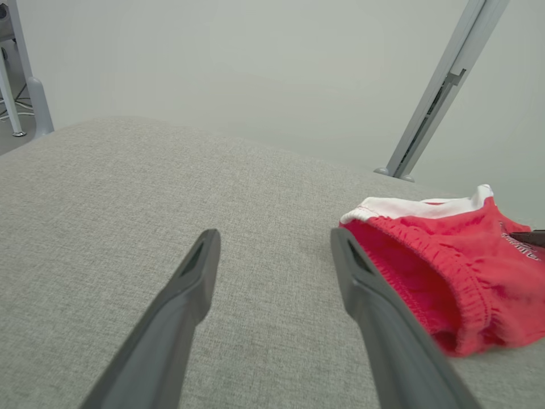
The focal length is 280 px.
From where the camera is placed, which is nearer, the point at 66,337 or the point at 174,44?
the point at 66,337

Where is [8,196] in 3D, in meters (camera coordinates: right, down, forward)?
(-0.212, -0.007, 0.224)

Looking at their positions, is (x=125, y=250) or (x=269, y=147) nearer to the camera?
(x=125, y=250)

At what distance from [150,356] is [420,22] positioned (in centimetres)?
68.3

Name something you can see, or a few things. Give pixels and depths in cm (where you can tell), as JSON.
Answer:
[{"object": "garment", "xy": [486, 273]}, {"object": "slanted metal post", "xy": [441, 96], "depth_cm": 60.0}]

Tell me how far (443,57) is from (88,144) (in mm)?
649

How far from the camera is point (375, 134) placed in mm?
672

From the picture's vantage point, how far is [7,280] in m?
0.164

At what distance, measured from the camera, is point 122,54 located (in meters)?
0.647

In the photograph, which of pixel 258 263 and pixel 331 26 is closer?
pixel 258 263

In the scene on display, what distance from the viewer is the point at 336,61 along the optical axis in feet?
1.933

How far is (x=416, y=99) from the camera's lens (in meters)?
0.610

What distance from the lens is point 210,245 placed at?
0.309ft

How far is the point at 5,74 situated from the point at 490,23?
1.286 m

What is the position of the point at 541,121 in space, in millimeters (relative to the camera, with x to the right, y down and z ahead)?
(601, -184, 587)

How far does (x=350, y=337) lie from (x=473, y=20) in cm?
65.1

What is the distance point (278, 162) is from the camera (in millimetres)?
349

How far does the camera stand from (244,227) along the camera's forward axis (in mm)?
233
